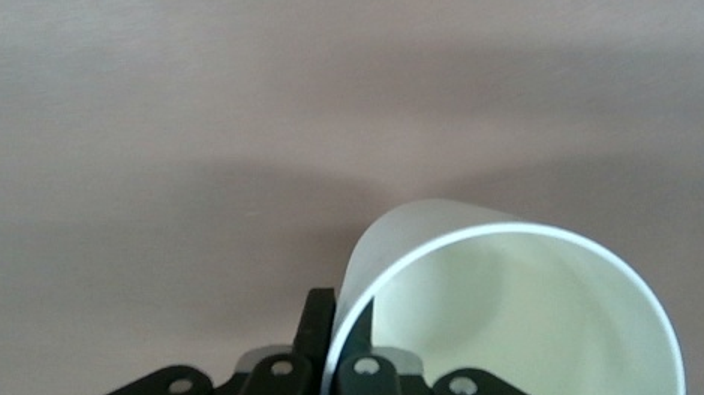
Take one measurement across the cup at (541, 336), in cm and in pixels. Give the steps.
Physical size ≈ 8.0 cm
Opposite edges: (333, 336), (676, 336)
Size in pixels = 676 − 333 = 343 px
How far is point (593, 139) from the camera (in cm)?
24.8
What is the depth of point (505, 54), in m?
0.241
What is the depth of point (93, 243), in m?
0.239
